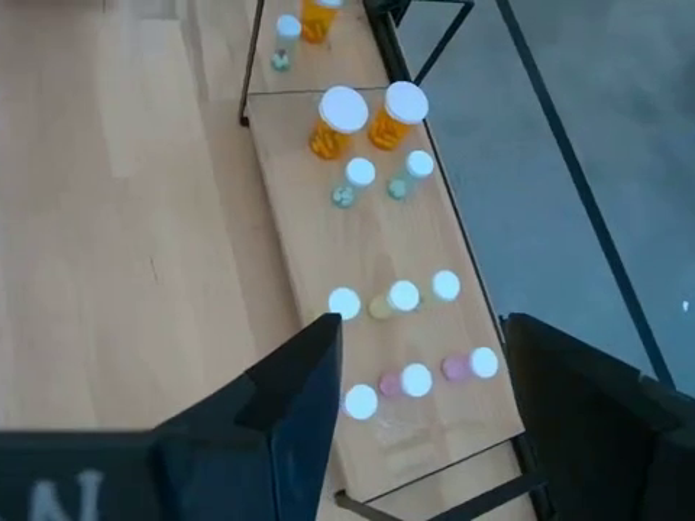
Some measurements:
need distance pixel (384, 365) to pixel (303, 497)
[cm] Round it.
37 cm.
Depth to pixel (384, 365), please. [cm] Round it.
44 cm.
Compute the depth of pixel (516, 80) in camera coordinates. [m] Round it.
1.99 m.
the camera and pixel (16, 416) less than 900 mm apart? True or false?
True.
